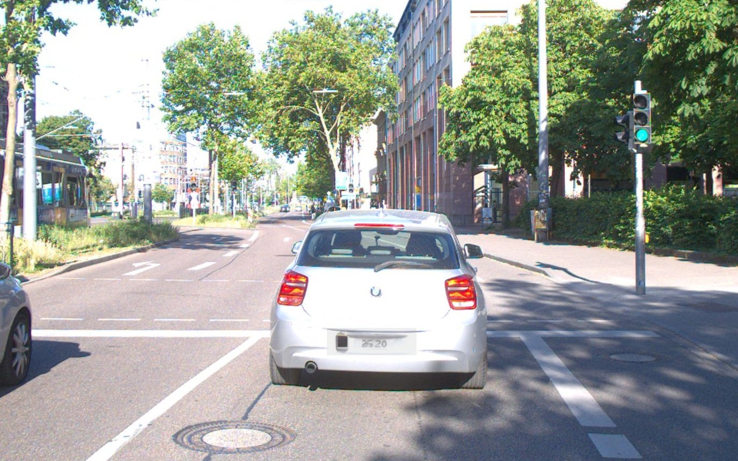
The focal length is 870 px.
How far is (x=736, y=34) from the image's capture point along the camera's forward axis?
21610 mm

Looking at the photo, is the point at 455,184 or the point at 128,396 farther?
the point at 455,184

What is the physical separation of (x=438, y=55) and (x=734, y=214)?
4707cm

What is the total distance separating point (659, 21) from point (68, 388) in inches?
689

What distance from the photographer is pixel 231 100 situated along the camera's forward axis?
2391 inches

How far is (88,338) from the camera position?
377 inches

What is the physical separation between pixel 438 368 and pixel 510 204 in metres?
52.3

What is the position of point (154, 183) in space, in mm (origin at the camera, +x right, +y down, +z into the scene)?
(-9373, -1958, 38202)

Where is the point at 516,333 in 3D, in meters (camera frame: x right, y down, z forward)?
(1.74, 1.17, 10.28)

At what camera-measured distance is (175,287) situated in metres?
15.7

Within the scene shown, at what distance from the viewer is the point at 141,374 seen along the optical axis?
24.8ft

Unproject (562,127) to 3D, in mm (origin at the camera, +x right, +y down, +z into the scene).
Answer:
(8058, -4081, 35783)

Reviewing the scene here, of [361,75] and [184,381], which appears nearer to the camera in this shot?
[184,381]

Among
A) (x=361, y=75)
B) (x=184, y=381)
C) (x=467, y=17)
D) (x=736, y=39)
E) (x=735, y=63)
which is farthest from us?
(x=361, y=75)

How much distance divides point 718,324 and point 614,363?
10.6ft

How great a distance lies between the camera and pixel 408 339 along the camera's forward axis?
6.40 meters

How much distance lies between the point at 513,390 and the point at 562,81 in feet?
99.9

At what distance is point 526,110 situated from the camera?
115ft

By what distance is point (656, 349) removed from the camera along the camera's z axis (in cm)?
922

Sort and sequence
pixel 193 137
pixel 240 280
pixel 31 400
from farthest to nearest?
1. pixel 193 137
2. pixel 240 280
3. pixel 31 400

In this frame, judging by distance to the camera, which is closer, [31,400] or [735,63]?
[31,400]

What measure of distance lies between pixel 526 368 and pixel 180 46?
54.8 m

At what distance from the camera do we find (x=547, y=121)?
33289 millimetres
